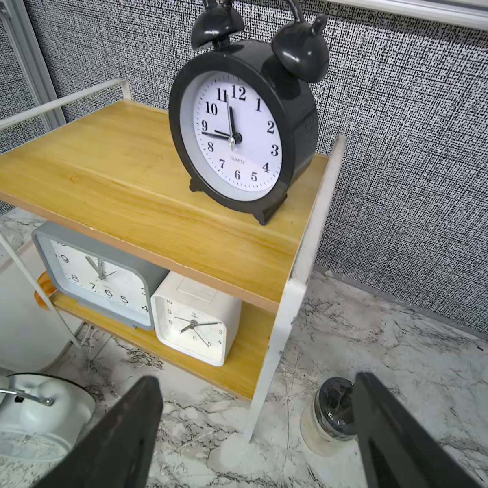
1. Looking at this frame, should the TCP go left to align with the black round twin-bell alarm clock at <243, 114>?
Yes
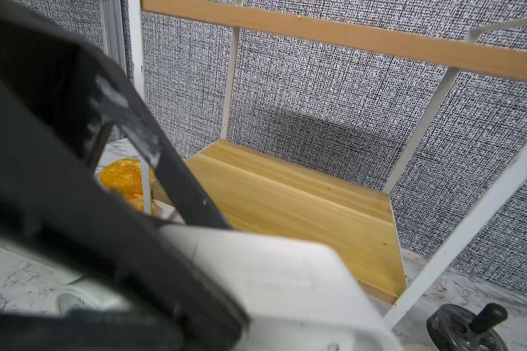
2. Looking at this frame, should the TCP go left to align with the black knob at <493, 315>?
No
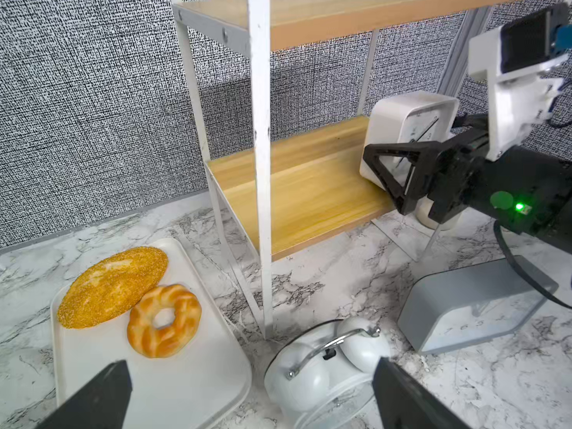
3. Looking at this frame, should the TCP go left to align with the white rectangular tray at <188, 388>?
Yes
